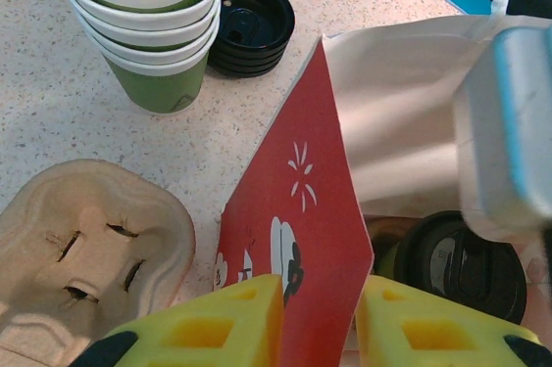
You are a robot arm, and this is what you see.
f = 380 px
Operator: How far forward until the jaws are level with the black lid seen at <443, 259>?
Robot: 12.4 centimeters
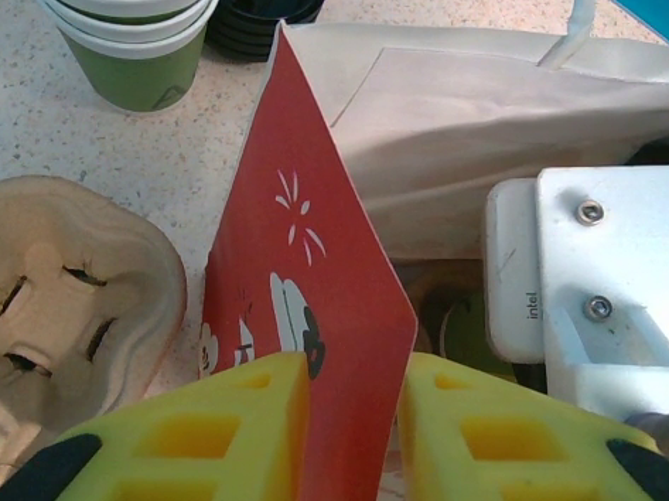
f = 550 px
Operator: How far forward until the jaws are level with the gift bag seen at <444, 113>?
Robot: 5.7 centimeters
